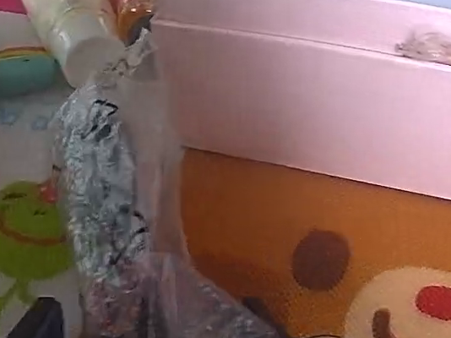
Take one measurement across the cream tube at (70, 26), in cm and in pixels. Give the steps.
Real size ≈ 3.4 cm
Edge pixels: (41, 41), (110, 7)
Apparent size = sqrt((110 - 41)^2 + (41 - 7)^2) = 77 px
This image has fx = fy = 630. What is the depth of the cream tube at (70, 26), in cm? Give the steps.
Depth = focal length * real size / apparent size = 630 * 3.4 / 77 = 27.8 cm
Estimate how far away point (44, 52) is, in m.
0.292
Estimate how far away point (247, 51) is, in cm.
19.2
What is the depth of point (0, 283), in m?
0.190
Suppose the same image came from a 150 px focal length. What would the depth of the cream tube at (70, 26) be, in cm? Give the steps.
Depth = focal length * real size / apparent size = 150 * 3.4 / 77 = 6.6 cm
